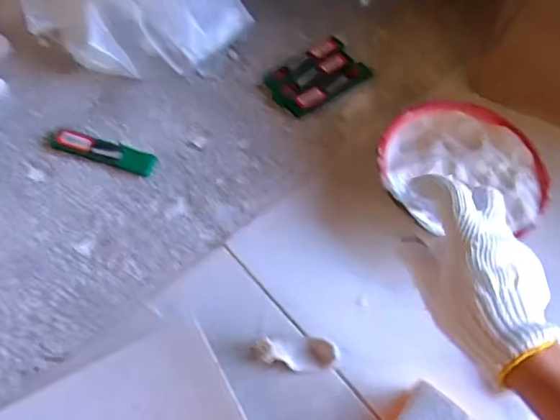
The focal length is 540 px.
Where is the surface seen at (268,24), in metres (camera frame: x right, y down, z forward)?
(-0.015, -0.237, 0.691)

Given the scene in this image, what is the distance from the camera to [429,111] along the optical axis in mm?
567

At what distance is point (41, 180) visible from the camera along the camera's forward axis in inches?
22.12

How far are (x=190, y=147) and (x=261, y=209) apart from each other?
0.11m

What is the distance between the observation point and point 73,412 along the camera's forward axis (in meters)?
0.43

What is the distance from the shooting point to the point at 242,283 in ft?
1.70

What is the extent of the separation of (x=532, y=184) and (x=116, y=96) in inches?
18.05

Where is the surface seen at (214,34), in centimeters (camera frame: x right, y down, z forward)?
(-8.0, -21.4, 65.9)

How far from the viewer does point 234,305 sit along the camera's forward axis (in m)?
0.50

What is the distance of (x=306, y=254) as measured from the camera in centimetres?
54.0

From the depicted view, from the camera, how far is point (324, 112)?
24.76 inches

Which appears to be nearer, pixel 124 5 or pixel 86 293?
pixel 86 293

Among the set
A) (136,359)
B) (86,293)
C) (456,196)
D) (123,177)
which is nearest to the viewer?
(456,196)

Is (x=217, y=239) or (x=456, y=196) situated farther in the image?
(x=217, y=239)

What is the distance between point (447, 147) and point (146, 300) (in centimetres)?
33.6

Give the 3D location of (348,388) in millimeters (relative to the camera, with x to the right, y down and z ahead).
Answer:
(60, 156, 470)

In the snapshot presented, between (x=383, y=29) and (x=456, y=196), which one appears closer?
(x=456, y=196)

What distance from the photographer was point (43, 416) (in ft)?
1.40

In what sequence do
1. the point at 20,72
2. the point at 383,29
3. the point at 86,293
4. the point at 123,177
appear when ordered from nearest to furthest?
the point at 86,293, the point at 123,177, the point at 20,72, the point at 383,29

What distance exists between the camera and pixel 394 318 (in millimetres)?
494

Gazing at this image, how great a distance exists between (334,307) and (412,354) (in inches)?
3.23

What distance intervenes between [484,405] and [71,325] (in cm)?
36.9

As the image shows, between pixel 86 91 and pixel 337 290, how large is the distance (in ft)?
1.20
